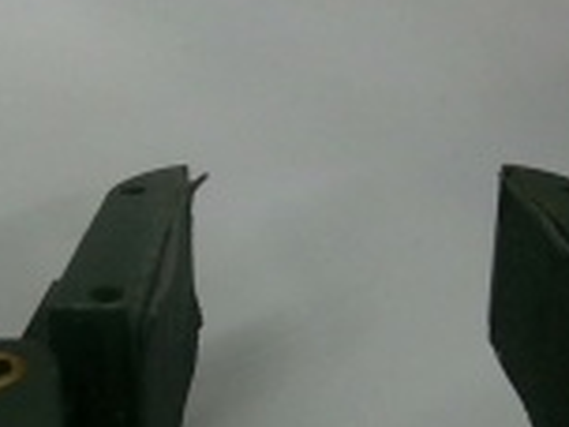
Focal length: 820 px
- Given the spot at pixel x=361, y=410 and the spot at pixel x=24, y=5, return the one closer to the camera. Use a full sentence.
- Looking at the spot at pixel x=361, y=410 and the spot at pixel x=24, y=5, the camera sits closer to the spot at pixel x=361, y=410.
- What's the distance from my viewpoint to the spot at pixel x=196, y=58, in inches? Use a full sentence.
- The distance between the camera and the spot at pixel x=196, y=58 comes out to 6.7 inches.
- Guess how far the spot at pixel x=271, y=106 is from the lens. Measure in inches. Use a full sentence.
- The camera sees the spot at pixel x=271, y=106 at a depth of 6.7 inches.
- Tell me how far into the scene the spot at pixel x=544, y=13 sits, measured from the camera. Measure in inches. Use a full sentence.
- Along the camera's viewing axis, the spot at pixel x=544, y=13 is 8.8 inches out.
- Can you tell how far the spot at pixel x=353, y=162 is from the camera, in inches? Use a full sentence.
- In this image, the depth of the spot at pixel x=353, y=162 is roughly 6.6 inches.
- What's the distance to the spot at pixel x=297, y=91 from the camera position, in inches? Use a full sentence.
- From where the picture was taken, the spot at pixel x=297, y=91 is about 6.9 inches away.
